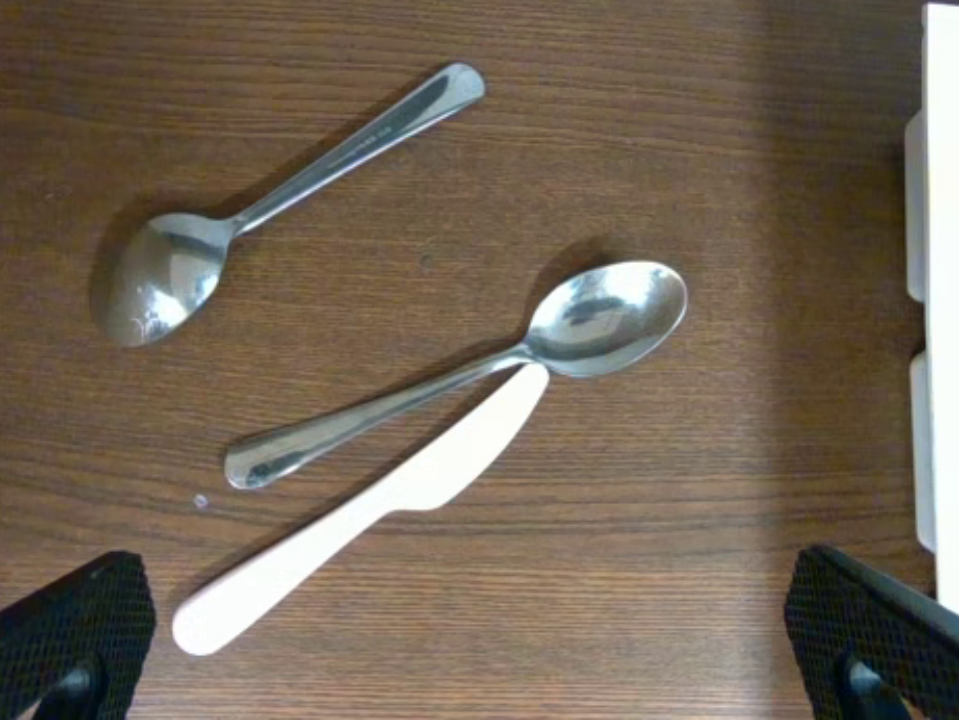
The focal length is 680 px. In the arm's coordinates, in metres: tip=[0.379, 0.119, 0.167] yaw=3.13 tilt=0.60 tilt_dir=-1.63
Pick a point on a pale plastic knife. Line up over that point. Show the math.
Pale plastic knife: pixel (419, 487)
Going straight down, the gripper lands at: (459, 492)
Error right in the image ≈ -0.016 m
Error up in the image ≈ 0.003 m
Image right, in the arm's axes = (cos(yaw), sin(yaw)) = (cos(3.13), sin(3.13)) = (-1.000, 0.012)
Image up, in the arm's axes = (-sin(yaw), cos(yaw)) = (-0.012, -1.000)
Move = error right × image right + error up × image up = -0.016 × (-1.000, 0.012) + 0.003 × (-0.012, -1.000) = (0.016, -0.003) m
Target = tip + move = (0.379, 0.119) + (0.016, -0.003) = (0.395, 0.116) m
Distance to move = √(0.016² + (-0.003)²) = 0.016 m
Lined up before the move (within 0.02 m)? 0.016 < 0.02, so yes
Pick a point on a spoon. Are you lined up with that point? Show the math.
Spoon: pixel (612, 311)
Going straight down, the gripper lands at: (459, 492)
Error right in the image ≈ 0.062 m
Error up in the image ≈ 0.075 m
Image right, in the arm's axes = (cos(yaw), sin(yaw)) = (cos(3.13), sin(3.13)) = (-1.000, 0.012)
Image up, in the arm's axes = (-sin(yaw), cos(yaw)) = (-0.012, -1.000)
Move = error right × image right + error up × image up = 0.062 × (-1.000, 0.012) + 0.075 × (-0.012, -1.000) = (-0.063, -0.074) m
Target = tip + move = (0.379, 0.119) + (-0.063, -0.074) = (0.316, 0.045) m
Distance to move = √((-0.063)² + (-0.074)²) = 0.097 m
Lined up (within 0.02 m)? 0.097 ≥ 0.02, so no
